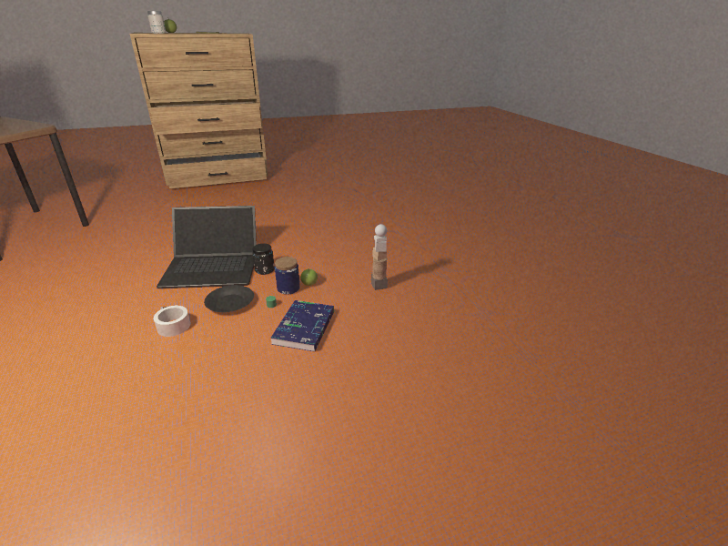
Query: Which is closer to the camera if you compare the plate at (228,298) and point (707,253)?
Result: The plate at (228,298), it seems.
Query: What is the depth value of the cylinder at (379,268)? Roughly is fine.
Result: Depth: 1.5m.
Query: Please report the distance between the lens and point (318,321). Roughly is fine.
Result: The camera is 1.3m from point (318,321).
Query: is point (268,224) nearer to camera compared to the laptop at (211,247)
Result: no
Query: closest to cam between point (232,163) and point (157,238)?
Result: Going with point (157,238).
